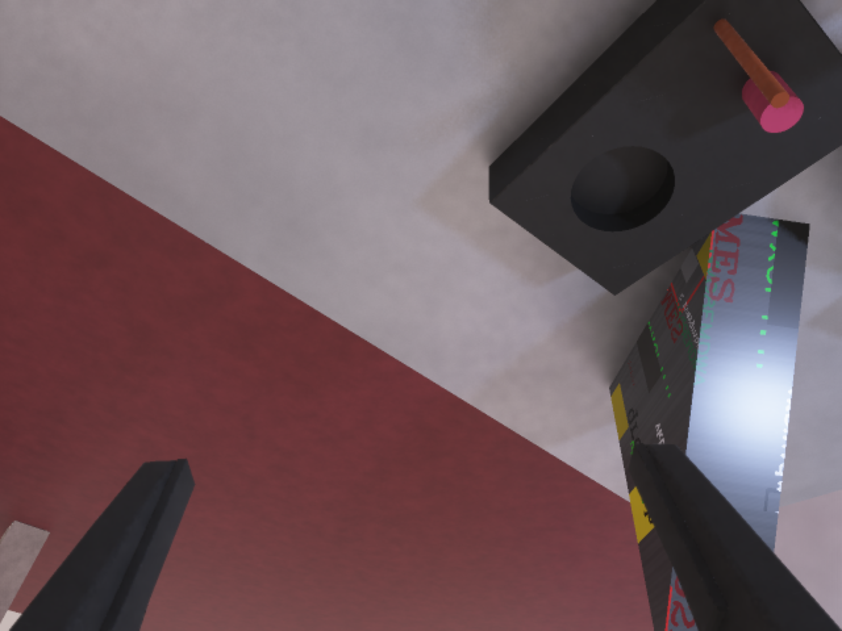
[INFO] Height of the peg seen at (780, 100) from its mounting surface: 2.1 inches
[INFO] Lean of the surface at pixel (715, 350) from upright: 42 degrees
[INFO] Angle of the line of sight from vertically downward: 46 degrees
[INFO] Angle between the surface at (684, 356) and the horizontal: 90 degrees
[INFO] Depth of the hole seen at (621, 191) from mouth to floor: 0.5 inches
